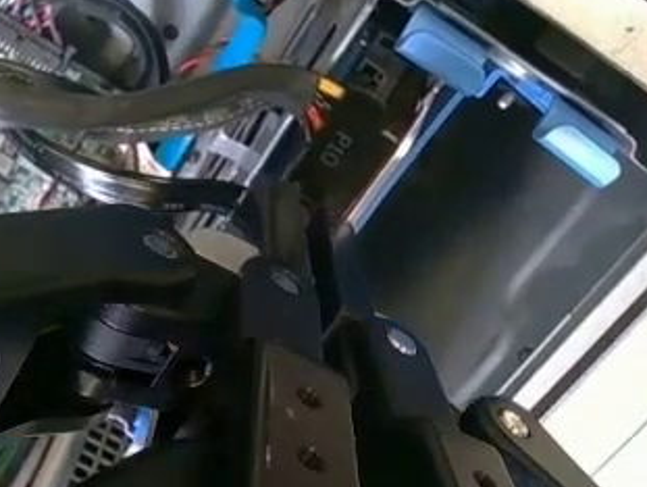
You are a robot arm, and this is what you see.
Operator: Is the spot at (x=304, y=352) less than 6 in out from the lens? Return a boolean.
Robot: True
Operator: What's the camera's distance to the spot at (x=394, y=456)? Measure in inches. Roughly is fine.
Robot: Maybe 4 in.
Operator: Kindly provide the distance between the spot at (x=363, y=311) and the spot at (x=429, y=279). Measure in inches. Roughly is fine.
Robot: Close to 4 in.
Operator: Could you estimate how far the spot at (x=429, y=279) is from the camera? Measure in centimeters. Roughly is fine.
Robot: Roughly 24 cm.
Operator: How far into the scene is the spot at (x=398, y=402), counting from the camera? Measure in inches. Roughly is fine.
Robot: It's 4 in away.
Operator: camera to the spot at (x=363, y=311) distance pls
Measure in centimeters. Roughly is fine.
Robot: I'd estimate 13 cm.
